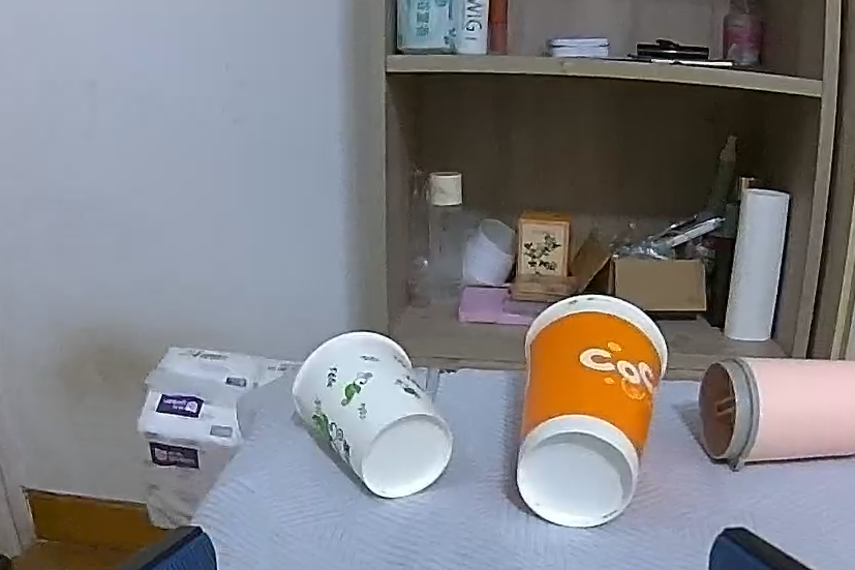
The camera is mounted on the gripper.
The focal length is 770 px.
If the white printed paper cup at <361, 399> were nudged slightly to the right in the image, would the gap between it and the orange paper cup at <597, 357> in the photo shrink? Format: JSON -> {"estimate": "yes"}
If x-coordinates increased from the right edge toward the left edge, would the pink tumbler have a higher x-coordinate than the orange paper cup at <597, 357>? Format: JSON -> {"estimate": "no"}
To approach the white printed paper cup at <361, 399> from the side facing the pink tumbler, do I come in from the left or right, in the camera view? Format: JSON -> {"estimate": "right"}
